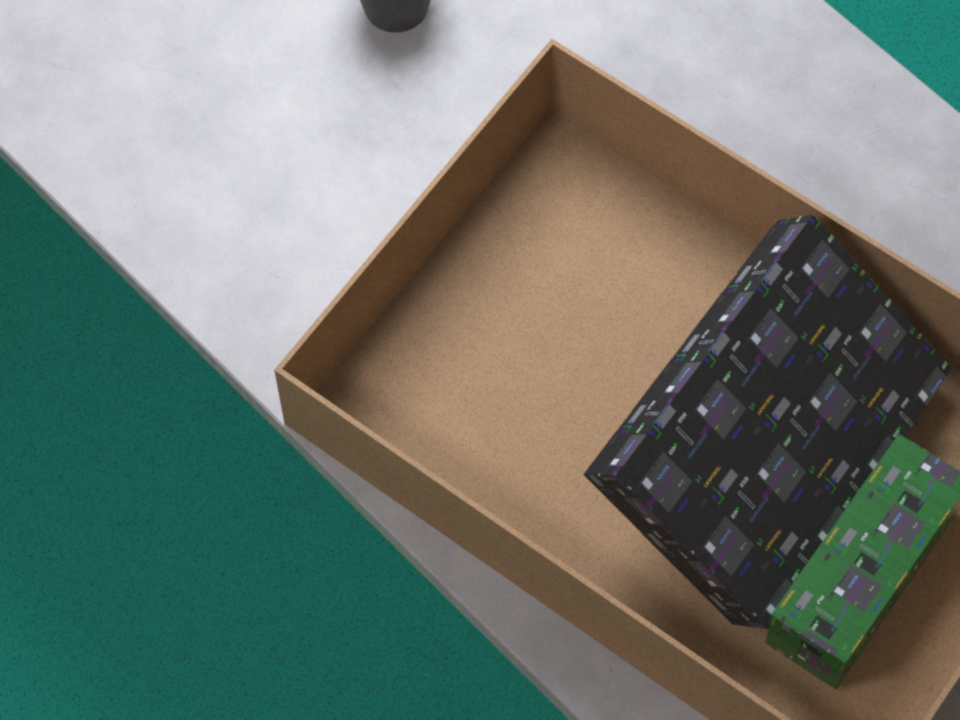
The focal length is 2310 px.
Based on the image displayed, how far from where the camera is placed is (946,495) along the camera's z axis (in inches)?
76.06

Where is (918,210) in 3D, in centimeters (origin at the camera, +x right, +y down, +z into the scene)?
(40.4, -13.8, 212.8)

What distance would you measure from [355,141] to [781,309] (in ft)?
1.505

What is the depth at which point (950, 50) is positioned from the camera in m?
2.974

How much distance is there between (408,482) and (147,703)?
2.637ft

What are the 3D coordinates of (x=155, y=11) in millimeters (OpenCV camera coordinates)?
(-310, -333, 2209)

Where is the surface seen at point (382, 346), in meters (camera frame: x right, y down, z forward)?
(-0.087, -0.012, 2.066)

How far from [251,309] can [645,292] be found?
35.6 cm

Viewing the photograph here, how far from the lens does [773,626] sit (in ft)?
6.269

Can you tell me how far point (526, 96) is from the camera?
208.0cm

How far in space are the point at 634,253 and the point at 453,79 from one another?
24.8 centimetres

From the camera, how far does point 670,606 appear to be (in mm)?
1970

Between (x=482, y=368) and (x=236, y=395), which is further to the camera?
(x=236, y=395)

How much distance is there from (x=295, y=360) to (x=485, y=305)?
21.6 cm

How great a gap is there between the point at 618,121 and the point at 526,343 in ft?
0.721

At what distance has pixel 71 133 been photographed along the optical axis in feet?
7.070

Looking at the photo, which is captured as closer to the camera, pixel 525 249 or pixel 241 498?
pixel 525 249

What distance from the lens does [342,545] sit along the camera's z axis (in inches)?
106.25

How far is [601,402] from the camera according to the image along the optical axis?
2046 millimetres

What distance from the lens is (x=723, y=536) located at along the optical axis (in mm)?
1899
